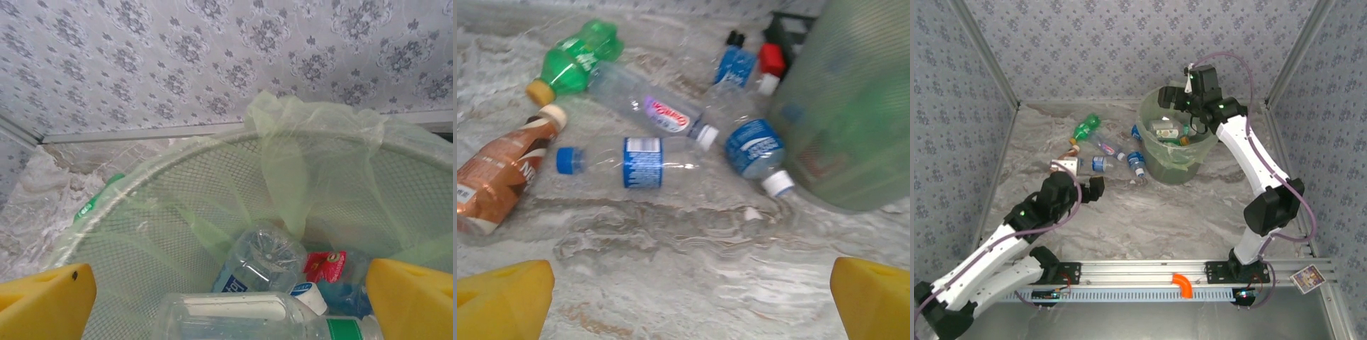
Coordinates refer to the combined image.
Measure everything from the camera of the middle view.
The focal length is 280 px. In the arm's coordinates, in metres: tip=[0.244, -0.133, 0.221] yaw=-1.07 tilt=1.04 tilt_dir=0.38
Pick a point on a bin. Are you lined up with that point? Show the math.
Bin: pixel (853, 106)
Where the gripper would land if lowered straight down: (647, 324)
Error right in the picture ≈ 0.165 m
Error up in the picture ≈ 0.168 m
Picture right, in the arm's axes = (cos(yaw), sin(yaw)) = (cos(-1.07), sin(-1.07)) = (0.480, -0.877)
Picture up, in the arm's axes = (-sin(yaw), cos(yaw)) = (0.877, 0.480)
Move = error right × picture right + error up × picture up = 0.165 × (0.480, -0.877) + 0.168 × (0.877, 0.480) = (0.227, -0.064) m
Target = tip + move = (0.244, -0.133) + (0.227, -0.064) = (0.471, -0.197) m
Distance to move = √(0.227² + (-0.064)²) = 0.236 m
Lined up (within 0.02 m)? 0.236 ≥ 0.02, so no
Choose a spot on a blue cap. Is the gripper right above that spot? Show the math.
Blue cap: pixel (565, 160)
Where the gripper would land if lowered straight down: (647, 324)
Error right in the picture ≈ -0.102 m
Error up in the picture ≈ 0.147 m
Picture right, in the arm's axes = (cos(yaw), sin(yaw)) = (cos(-1.07), sin(-1.07)) = (0.480, -0.877)
Picture up, in the arm's axes = (-sin(yaw), cos(yaw)) = (0.877, 0.480)
Move = error right × picture right + error up × picture up = -0.102 × (0.480, -0.877) + 0.147 × (0.877, 0.480) = (0.080, 0.160) m
Target = tip + move = (0.244, -0.133) + (0.080, 0.160) = (0.324, 0.027) m
Distance to move = √(0.080² + 0.160²) = 0.179 m
Lined up (within 0.02 m)? 0.179 ≥ 0.02, so no
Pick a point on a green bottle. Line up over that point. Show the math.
Green bottle: pixel (574, 61)
Where the gripper would land if lowered straight down: (647, 324)
Error right in the picture ≈ -0.121 m
Error up in the picture ≈ 0.284 m
Picture right, in the arm's axes = (cos(yaw), sin(yaw)) = (cos(-1.07), sin(-1.07)) = (0.480, -0.877)
Picture up, in the arm's axes = (-sin(yaw), cos(yaw)) = (0.877, 0.480)
Move = error right × picture right + error up × picture up = -0.121 × (0.480, -0.877) + 0.284 × (0.877, 0.480) = (0.191, 0.242) m
Target = tip + move = (0.244, -0.133) + (0.191, 0.242) = (0.435, 0.109) m
Distance to move = √(0.191² + 0.242²) = 0.308 m
Lined up already (within 0.02 m)? 0.308 ≥ 0.02, so no
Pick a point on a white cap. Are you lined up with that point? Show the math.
White cap: pixel (777, 183)
Where the gripper would land if lowered straight down: (647, 324)
Error right in the picture ≈ 0.136 m
Error up in the picture ≈ 0.144 m
Picture right, in the arm's axes = (cos(yaw), sin(yaw)) = (cos(-1.07), sin(-1.07)) = (0.480, -0.877)
Picture up, in the arm's axes = (-sin(yaw), cos(yaw)) = (0.877, 0.480)
Move = error right × picture right + error up × picture up = 0.136 × (0.480, -0.877) + 0.144 × (0.877, 0.480) = (0.192, -0.050) m
Target = tip + move = (0.244, -0.133) + (0.192, -0.050) = (0.436, -0.183) m
Distance to move = √(0.192² + (-0.050)²) = 0.198 m
Lined up (within 0.02 m)? 0.198 ≥ 0.02, so no
